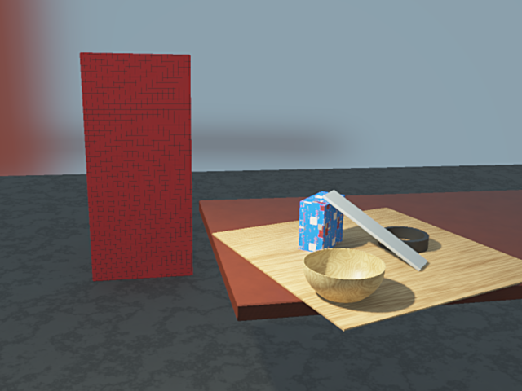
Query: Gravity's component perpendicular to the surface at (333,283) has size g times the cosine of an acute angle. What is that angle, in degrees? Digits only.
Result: 83
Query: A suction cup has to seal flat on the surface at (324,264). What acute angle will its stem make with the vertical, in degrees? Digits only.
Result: 65
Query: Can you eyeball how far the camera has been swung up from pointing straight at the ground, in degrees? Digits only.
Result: 75
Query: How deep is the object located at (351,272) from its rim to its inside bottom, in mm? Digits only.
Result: 46
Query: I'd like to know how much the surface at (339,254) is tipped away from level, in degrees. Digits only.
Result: 82
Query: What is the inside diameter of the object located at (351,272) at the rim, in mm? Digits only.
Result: 122
